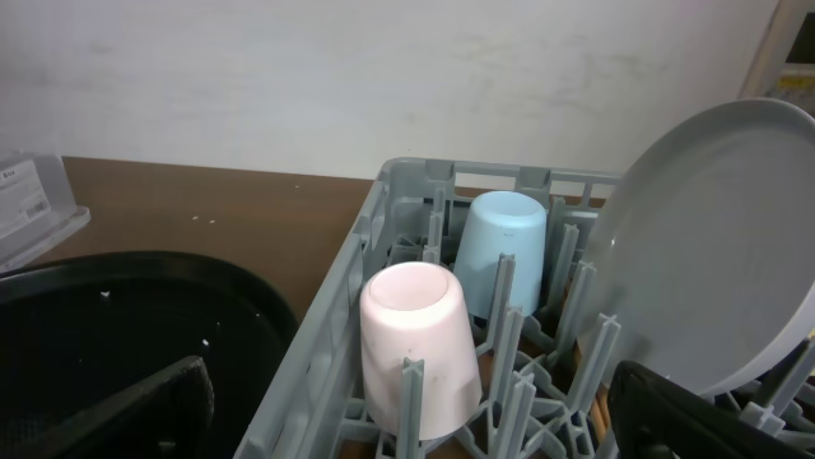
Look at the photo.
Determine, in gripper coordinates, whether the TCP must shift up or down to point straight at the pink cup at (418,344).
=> The gripper should go down.
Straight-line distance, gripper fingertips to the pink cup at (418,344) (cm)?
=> That's about 12.2 centimetres.
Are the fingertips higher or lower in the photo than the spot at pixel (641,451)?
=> In the photo, the fingertips appear higher than the spot at pixel (641,451).
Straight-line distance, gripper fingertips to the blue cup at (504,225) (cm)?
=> That's about 22.7 centimetres.
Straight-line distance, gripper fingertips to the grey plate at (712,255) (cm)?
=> That's about 23.6 centimetres.
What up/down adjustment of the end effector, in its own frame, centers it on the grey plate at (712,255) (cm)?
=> It's 4.4 centimetres down in the gripper's frame.
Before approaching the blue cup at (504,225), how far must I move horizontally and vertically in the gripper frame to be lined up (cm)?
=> It's 7.3 centimetres right and 5.3 centimetres down.
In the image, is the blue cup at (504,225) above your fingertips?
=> Yes.
